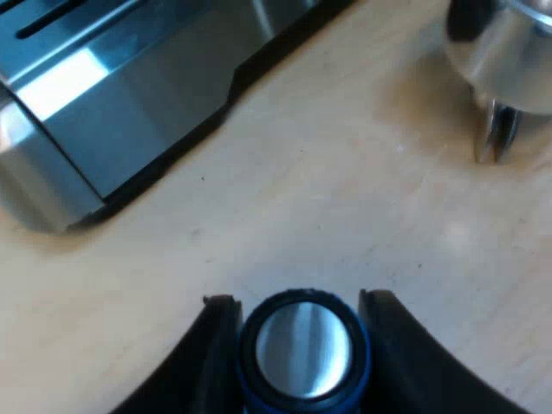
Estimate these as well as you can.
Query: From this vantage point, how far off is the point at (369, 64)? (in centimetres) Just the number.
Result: 22.6
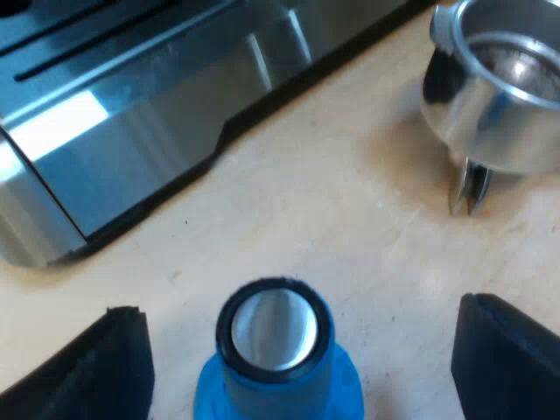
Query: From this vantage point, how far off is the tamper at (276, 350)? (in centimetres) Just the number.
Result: 10.7
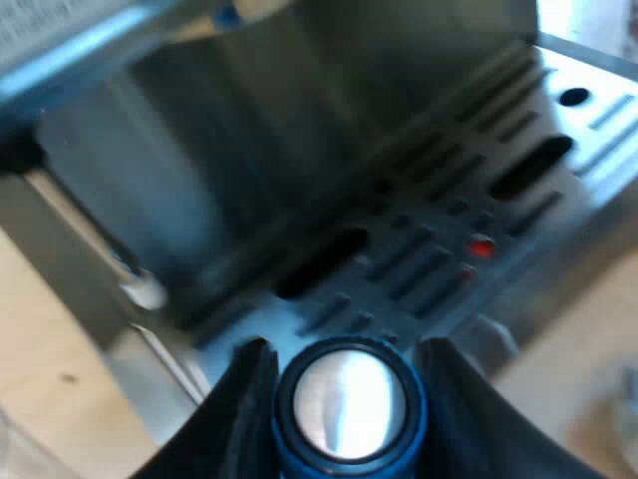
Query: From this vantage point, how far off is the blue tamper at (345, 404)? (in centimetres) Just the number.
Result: 10.0
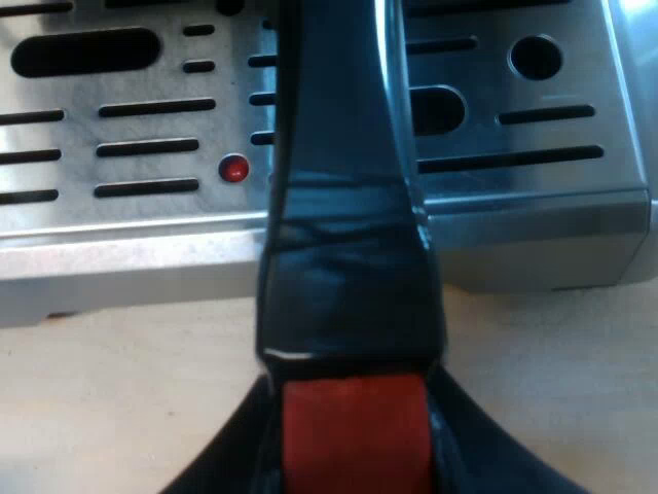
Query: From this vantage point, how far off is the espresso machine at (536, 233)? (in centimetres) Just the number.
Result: 21.4
